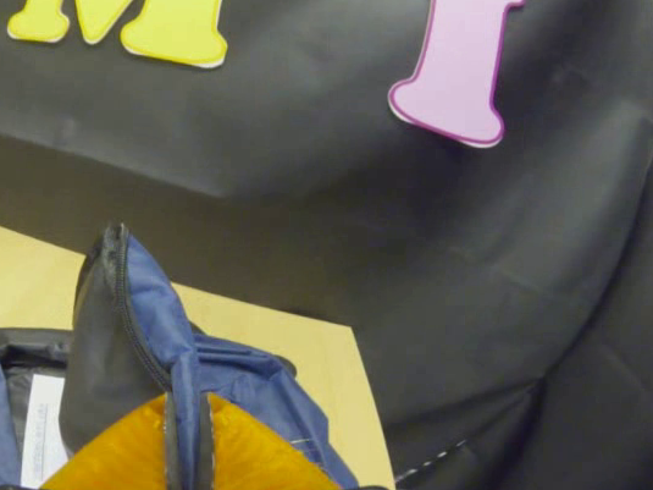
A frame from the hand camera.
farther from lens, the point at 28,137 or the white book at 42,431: point at 28,137
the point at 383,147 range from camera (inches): 19.5
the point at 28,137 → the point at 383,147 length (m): 0.504
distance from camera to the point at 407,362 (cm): 65.6
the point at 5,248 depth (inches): 18.5
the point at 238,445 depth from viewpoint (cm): 10.2
